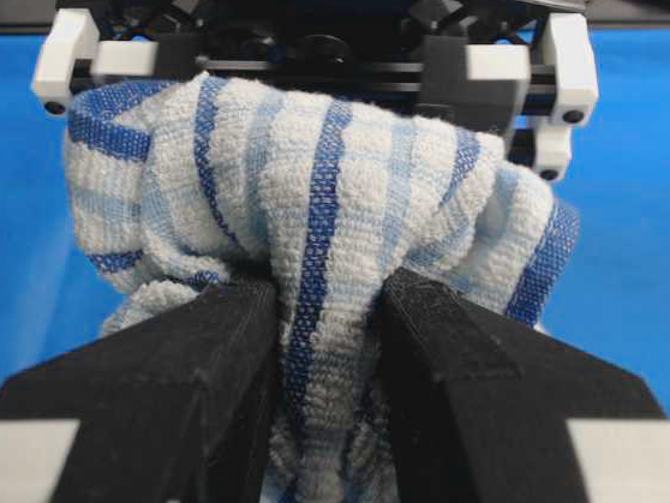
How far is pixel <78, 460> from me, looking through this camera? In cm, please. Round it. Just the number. 7
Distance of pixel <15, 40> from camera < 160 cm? Yes
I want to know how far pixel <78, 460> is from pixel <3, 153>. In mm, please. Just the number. 540
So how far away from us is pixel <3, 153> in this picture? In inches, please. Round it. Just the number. 22
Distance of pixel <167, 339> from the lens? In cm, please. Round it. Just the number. 10
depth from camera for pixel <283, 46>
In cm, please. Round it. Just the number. 21
